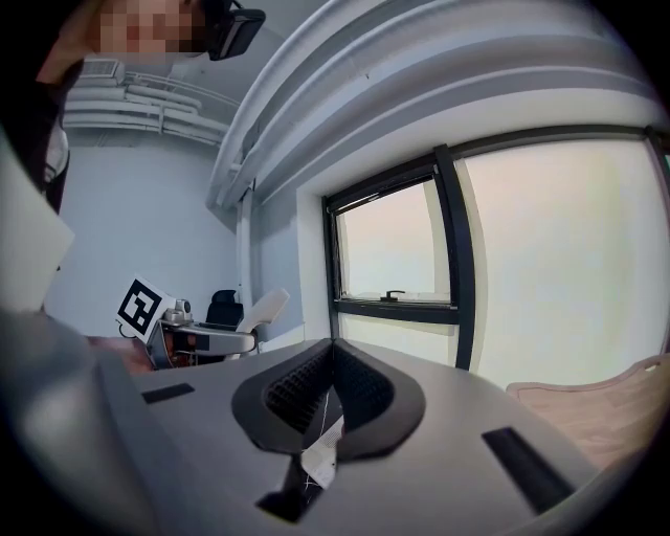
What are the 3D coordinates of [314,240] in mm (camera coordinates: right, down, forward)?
(-166, -189, 1189)

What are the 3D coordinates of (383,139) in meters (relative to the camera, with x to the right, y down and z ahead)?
(0.232, -0.615, 0.641)

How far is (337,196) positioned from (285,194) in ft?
1.433

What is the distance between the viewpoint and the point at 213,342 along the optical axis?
147 mm

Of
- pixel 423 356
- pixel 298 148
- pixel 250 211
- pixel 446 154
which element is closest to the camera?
pixel 446 154

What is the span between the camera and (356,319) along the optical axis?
1.175m

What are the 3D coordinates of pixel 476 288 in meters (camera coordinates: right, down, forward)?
(0.712, 0.118, 0.644)

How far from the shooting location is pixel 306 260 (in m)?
1.108

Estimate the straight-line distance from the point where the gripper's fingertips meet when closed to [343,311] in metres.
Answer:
1.144

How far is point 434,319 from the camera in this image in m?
0.761

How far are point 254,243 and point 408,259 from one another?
1503 millimetres

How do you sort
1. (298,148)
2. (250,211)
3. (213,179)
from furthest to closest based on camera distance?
1. (250,211)
2. (213,179)
3. (298,148)

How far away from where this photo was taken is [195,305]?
130.2 centimetres

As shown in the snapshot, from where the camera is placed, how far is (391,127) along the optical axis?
59.0 cm

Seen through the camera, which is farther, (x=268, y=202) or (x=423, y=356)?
(x=268, y=202)

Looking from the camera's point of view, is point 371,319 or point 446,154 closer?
point 446,154

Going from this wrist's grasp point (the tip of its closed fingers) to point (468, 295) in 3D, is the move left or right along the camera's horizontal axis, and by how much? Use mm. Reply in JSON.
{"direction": "right", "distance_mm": 629}

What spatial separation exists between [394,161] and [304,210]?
2.292ft

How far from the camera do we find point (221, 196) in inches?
56.94

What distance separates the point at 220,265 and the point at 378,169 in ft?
5.898

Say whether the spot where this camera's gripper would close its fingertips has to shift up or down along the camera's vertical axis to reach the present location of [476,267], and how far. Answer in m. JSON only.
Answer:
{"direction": "up", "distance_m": 0.041}

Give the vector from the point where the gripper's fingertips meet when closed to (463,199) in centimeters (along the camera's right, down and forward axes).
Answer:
(62.3, -37.2, 51.0)

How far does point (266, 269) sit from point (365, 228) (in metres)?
1.007

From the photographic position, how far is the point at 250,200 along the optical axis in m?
1.408

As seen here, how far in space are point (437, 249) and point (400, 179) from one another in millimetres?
470

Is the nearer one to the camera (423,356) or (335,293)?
(423,356)

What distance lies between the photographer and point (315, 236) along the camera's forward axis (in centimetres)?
119.8
